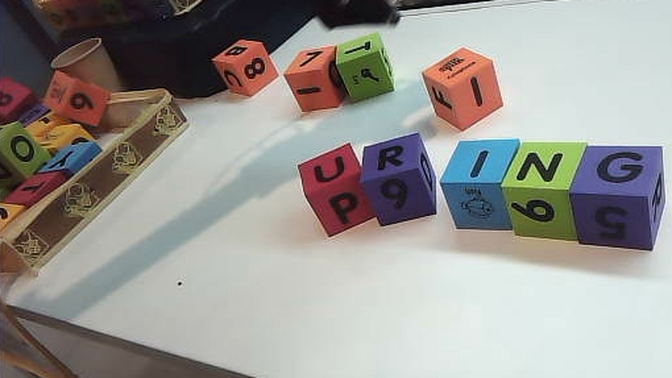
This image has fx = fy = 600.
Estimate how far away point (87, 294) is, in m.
0.579
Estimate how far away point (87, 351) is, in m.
1.701
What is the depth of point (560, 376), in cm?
36.4
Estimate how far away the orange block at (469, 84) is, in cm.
60.0
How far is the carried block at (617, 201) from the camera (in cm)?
41.4
